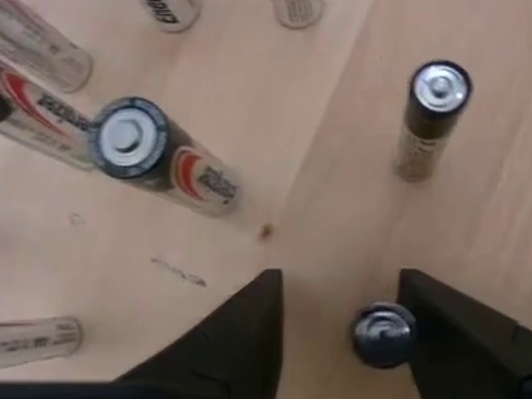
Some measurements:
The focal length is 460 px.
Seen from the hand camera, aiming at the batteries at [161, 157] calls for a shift up.
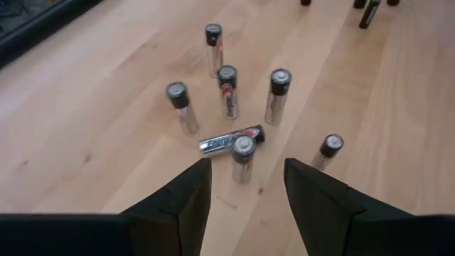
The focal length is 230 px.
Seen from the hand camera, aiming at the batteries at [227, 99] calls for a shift up.
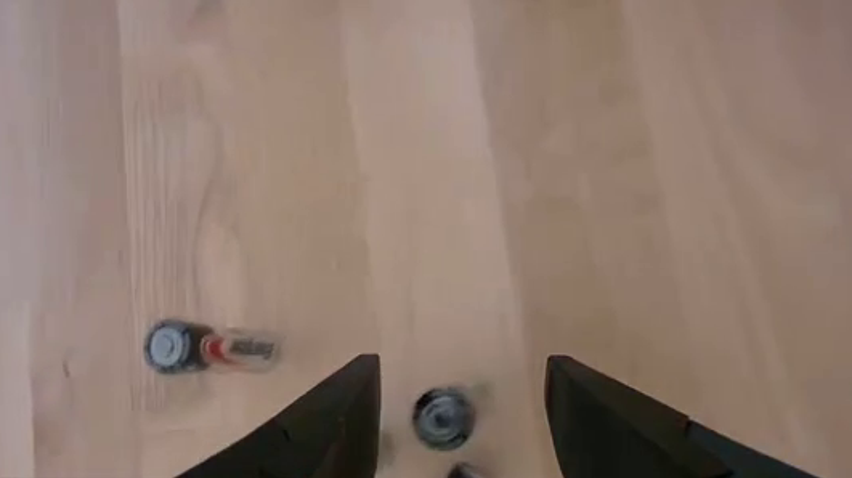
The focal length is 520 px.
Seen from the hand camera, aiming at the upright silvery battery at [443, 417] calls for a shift down.
